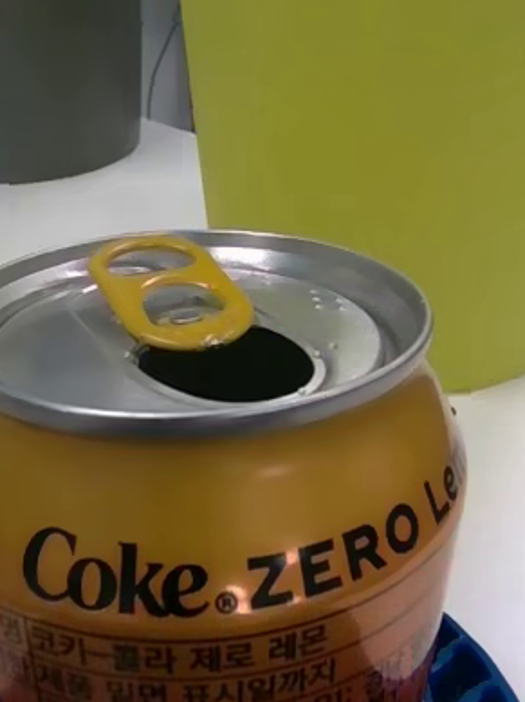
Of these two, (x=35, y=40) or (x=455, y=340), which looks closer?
(x=455, y=340)

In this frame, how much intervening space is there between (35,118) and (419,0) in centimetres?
31.1

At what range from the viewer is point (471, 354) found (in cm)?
28.5

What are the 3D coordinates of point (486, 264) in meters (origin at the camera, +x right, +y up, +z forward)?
(0.078, 0.030, 0.257)

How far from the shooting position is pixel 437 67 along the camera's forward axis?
0.212 m

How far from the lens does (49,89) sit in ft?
1.426

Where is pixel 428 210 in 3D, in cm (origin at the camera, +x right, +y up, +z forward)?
(5.5, 4.7, 24.4)

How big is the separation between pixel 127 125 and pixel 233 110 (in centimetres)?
26.2

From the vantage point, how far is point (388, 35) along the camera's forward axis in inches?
8.25

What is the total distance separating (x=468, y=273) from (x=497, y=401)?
6.2 cm

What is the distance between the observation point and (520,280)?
0.265 m

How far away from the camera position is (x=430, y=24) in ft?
0.670

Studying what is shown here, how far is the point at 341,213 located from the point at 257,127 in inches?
1.65

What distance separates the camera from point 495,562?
0.229 m

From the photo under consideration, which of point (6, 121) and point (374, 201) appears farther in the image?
point (6, 121)

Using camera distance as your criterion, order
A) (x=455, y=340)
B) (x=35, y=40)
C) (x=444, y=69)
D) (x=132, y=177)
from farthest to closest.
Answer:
(x=132, y=177) → (x=35, y=40) → (x=455, y=340) → (x=444, y=69)

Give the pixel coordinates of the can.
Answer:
(193, 549)

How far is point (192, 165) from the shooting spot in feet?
1.609
